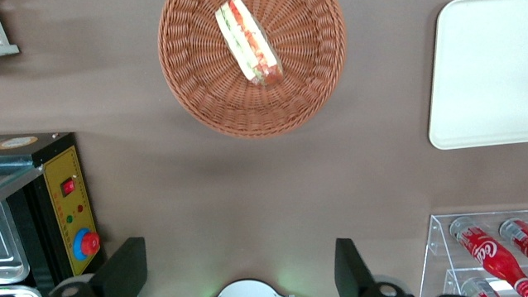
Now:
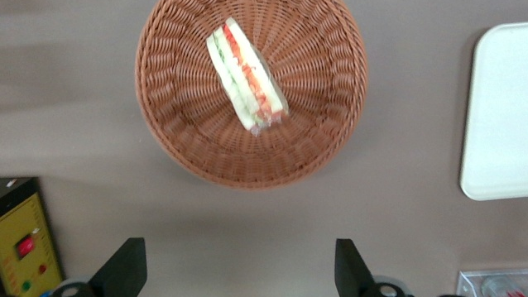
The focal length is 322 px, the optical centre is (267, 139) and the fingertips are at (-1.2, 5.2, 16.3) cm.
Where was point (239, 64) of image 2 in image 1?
[242, 30]
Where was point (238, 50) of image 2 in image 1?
[241, 20]
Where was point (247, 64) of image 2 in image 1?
[249, 30]
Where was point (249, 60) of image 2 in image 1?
[250, 27]
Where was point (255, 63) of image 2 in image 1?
[255, 29]
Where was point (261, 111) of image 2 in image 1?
[260, 65]
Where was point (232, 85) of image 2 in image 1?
[236, 47]
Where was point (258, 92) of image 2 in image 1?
[257, 51]
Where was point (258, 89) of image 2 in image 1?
[257, 49]
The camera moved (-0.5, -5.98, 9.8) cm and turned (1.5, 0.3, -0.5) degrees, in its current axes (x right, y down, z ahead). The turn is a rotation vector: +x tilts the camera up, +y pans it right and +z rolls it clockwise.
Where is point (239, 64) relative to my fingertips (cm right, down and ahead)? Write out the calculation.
Same point in image 1: (242, 30)
Lens distortion: small
With the camera's turn undone = (242, 30) rotated by (-1.5, -0.3, 0.5) degrees = (241, 39)
Shift in y = 39 - 64 = -25 px
Pixels from centre = 39 - 139 = -100 px
Depth = (focal length * move down - pixels from centre * move ahead) / shift = (322 * (-5.98) - (-100) * 9.8) / (-25) = (-1925.56 - (-980)) / (-25) = -945.56 / (-25) = 37.8 cm
Right of the camera = (x - centre x) * depth / focal length = (239 - 267) * 37.8 / 322 = -3.3 cm
Down from the camera = (y - centre y) * depth / focal length = (64 - 139) * 37.8 / 322 = -8.8 cm
Offset = (right, down, depth) - fingertips = (-3.3, -8.8, 37.8) - (-1.2, 5.2, 16.3) = (-2.1, -14.0, 21.5) cm
Would the fingertips close on that exact spot? no
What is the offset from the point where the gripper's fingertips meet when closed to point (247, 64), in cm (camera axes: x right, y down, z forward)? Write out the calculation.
Same point in image 1: (249, 30)
Lens distortion: small
With the camera's turn undone = (249, 30) rotated by (-1.5, -0.3, 0.5) degrees = (248, 39)
Shift in y = 39 - 64 = -25 px
Pixels from centre = 39 - 139 = -100 px
Depth = (focal length * move down - pixels from centre * move ahead) / shift = (322 * (-5.98) - (-100) * 9.8) / (-25) = (-1925.56 - (-980)) / (-25) = -945.56 / (-25) = 37.8 cm
Right of the camera: about -2.3 cm
Down from the camera: about -9.0 cm
Offset = (right, down, depth) - fingertips = (-2.3, -9.0, 37.8) - (-1.2, 5.2, 16.3) = (-1.1, -14.2, 21.5) cm
Would the fingertips close on that exact spot? no
